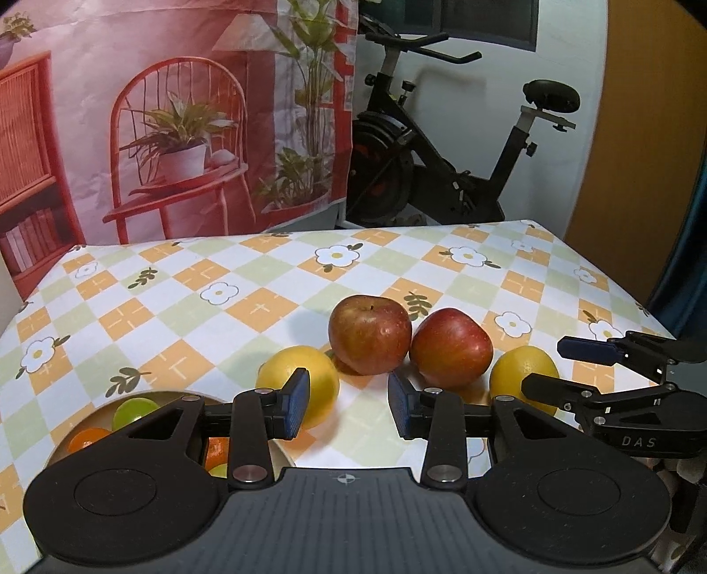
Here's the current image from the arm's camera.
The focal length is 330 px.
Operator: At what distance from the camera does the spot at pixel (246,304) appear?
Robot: 33.5 cm
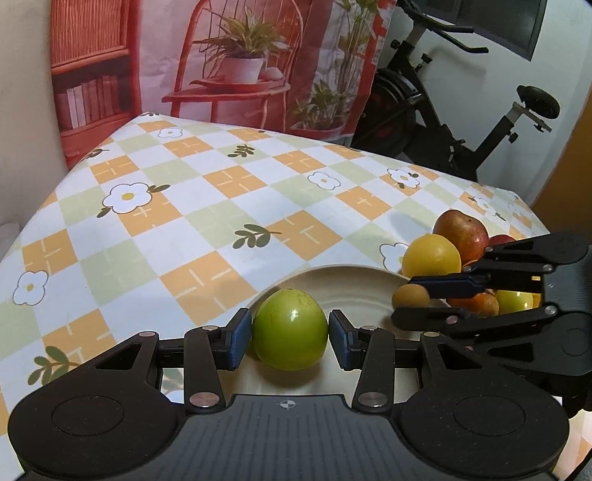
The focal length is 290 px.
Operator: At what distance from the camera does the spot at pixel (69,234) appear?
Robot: 20.9 cm
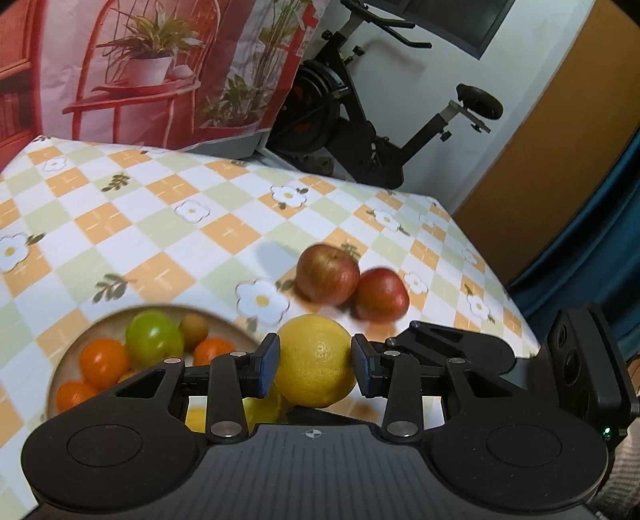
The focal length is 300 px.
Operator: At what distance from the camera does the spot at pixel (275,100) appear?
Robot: 114.0 cm
